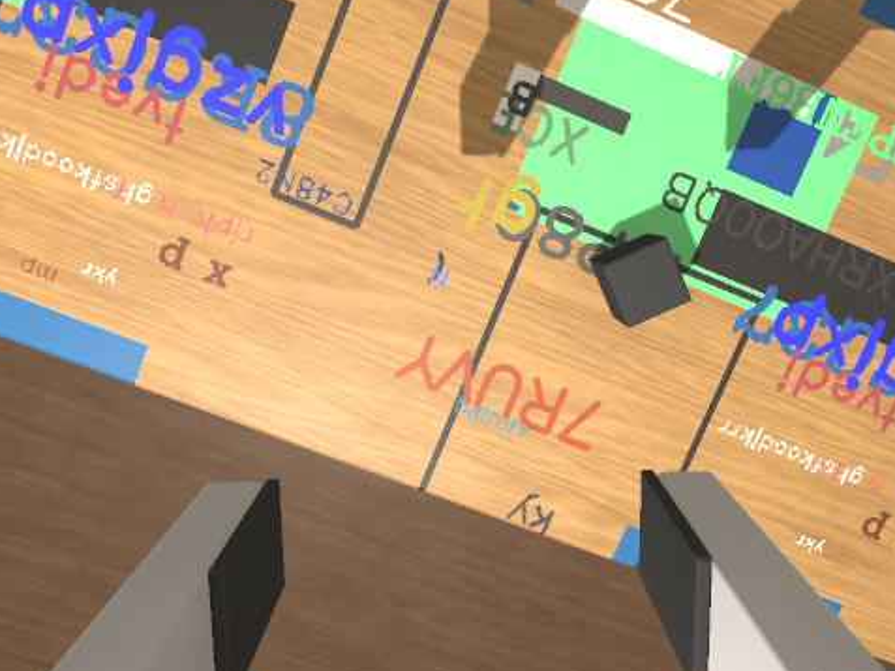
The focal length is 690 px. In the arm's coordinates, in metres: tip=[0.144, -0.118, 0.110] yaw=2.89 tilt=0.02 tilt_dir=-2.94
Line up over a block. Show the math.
Block: pixel (640, 280)
Spot straight below the gripper: (451, 352)
Error right in the image: about 0.068 m
Error up in the image: about 0.031 m
Image right, in the arm's axes = (cos(yaw), sin(yaw)) = (cos(2.89), sin(2.89)) = (-0.969, 0.249)
Image up, in the arm's axes = (-sin(yaw), cos(yaw)) = (-0.249, -0.969)
Move = error right * image right + error up * image up = 0.068 * (-0.969, 0.249) + 0.031 * (-0.249, -0.969) = (-0.074, -0.013) m
Goal = tip + move = (0.144, -0.118) + (-0.074, -0.013) = (0.070, -0.131) m
Length of the move = sqrt((-0.074)^2 + (-0.013)^2) = 0.075 m
Lined up before moving (within 0.02 m)? 0.075 >= 0.02, so no
